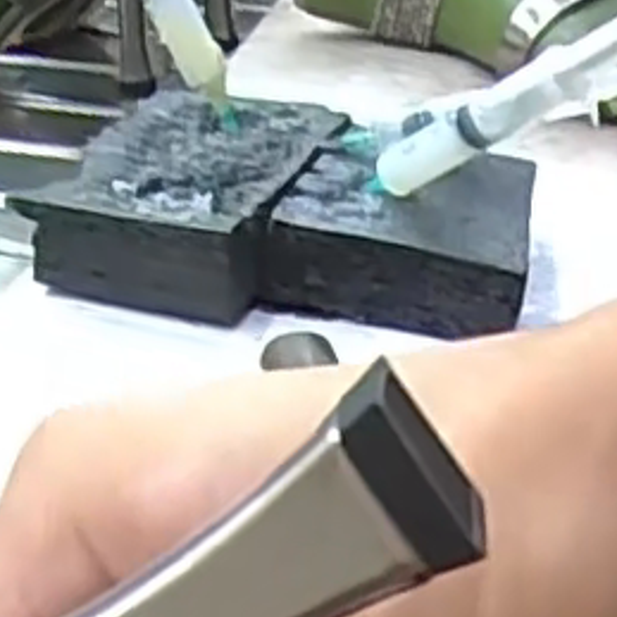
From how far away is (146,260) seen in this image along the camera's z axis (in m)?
0.46

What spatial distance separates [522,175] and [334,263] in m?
0.10

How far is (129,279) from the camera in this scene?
46.6 cm

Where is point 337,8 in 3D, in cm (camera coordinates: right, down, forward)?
(1.5, -15.5, 73.0)

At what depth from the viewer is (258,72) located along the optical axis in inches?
27.72

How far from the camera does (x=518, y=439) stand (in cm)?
19.3

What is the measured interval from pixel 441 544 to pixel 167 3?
413mm

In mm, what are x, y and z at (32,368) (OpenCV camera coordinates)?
(-97, 21, 488)

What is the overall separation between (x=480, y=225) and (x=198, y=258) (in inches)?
3.80

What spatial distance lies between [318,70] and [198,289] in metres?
0.27

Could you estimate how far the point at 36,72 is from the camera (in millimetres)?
852

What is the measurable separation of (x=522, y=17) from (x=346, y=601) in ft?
1.81

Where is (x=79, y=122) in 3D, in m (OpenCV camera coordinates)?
(-0.127, -0.103, 0.783)

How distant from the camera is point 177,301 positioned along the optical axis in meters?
0.46

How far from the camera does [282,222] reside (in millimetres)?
467

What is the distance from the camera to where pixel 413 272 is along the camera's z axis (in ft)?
1.51

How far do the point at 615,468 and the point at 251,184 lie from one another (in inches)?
12.13

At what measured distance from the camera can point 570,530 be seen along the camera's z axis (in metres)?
0.19
